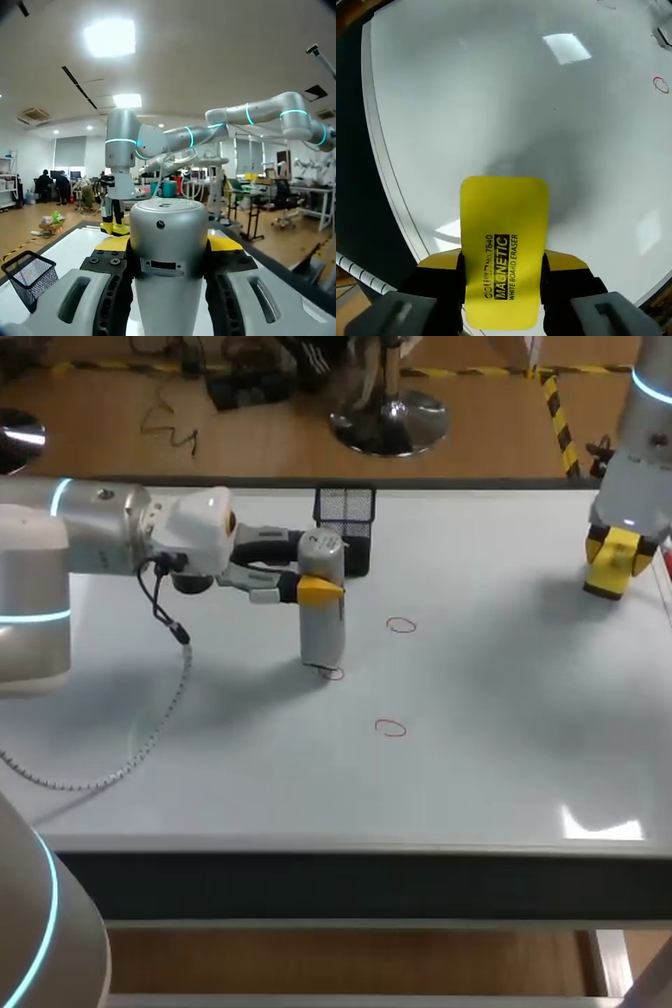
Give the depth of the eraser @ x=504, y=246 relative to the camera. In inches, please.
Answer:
3.4 inches
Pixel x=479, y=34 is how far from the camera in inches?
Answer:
6.3 inches
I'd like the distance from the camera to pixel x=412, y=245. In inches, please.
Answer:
5.7 inches
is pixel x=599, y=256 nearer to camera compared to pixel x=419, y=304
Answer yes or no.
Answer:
no
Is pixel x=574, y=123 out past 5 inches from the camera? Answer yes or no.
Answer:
yes
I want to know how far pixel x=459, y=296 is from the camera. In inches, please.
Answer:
2.7 inches
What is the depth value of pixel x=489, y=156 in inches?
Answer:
6.0 inches
